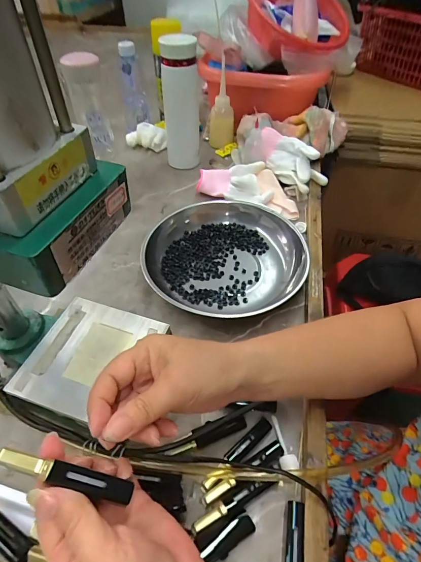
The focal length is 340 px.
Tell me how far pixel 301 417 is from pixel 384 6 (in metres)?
0.897

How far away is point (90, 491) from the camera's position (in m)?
0.206

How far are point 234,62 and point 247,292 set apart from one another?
0.520m

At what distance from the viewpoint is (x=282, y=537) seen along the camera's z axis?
0.935 ft

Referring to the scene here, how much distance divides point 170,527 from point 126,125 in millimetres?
797

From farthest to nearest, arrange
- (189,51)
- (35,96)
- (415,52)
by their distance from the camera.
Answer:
1. (415,52)
2. (189,51)
3. (35,96)

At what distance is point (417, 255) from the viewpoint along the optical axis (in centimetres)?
78.8

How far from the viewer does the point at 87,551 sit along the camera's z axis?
0.604 ft

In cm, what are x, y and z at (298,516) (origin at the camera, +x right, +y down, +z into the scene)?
(7.3, 19.6, 28.0)

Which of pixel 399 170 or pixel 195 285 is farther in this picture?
pixel 399 170

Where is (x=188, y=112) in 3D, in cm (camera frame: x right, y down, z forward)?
(-3.9, -30.7, 60.9)

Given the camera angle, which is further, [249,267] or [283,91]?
[283,91]

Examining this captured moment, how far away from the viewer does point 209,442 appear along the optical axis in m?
0.329

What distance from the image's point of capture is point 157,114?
0.816 meters

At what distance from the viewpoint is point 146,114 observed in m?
0.753

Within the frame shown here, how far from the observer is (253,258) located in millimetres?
505

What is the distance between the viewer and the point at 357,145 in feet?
2.130

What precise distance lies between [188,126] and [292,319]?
418 mm

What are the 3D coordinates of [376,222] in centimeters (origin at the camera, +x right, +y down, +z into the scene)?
(37.2, -13.1, 75.0)

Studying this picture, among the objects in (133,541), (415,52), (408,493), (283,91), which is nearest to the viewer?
(133,541)

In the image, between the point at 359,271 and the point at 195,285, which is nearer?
the point at 195,285

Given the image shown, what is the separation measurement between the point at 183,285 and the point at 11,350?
0.717 feet

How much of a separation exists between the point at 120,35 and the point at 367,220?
124.5 centimetres
